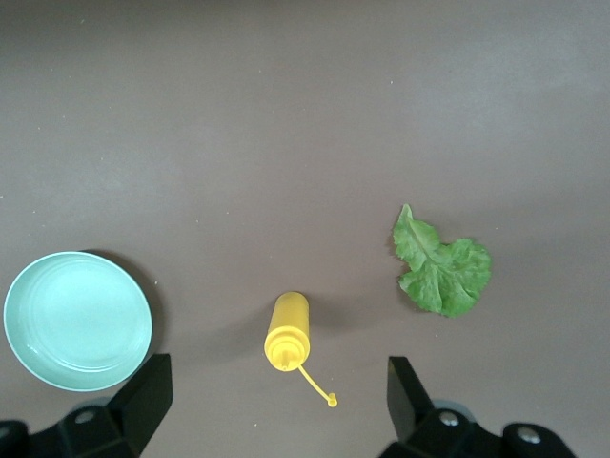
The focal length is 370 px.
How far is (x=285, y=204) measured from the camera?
50.2 centimetres

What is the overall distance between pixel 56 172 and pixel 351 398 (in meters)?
0.521

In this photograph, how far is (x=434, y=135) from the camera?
0.491 m

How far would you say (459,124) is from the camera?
48.9 cm

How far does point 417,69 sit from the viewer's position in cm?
47.9

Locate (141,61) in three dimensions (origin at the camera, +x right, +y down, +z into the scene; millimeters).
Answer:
(-216, -220, 476)

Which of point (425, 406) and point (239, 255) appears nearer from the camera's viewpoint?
point (425, 406)

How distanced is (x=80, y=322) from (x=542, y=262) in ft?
2.157

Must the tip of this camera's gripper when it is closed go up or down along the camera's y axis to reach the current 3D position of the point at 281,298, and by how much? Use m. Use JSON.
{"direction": "down", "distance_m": 0.033}

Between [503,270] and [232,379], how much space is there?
0.419 meters

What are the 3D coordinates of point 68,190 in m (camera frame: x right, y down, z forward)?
(-0.326, -0.055, 0.497)

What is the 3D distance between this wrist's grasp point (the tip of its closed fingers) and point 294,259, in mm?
349

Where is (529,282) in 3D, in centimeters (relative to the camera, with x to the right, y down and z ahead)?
(31.5, 7.4, 52.0)

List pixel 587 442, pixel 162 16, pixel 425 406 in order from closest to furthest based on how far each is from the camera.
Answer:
pixel 425 406, pixel 162 16, pixel 587 442

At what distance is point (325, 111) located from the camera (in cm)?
48.6

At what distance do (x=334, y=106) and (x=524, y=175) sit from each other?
0.276 meters

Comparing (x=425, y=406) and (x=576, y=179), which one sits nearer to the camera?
(x=425, y=406)

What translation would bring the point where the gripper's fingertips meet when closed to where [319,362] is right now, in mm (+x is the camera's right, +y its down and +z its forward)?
(29, 131, 369)

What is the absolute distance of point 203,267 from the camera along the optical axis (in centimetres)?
51.3

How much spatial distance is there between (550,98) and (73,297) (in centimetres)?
70.2

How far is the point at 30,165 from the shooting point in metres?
0.492

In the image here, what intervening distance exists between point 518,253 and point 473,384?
0.203m

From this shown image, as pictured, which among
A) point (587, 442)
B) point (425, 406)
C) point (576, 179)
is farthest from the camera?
point (587, 442)

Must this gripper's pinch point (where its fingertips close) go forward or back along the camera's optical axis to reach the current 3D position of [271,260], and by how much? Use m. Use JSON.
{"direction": "forward", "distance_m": 0.348}

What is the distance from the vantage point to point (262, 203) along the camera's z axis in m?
0.502

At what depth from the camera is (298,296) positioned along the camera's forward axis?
1.647 ft
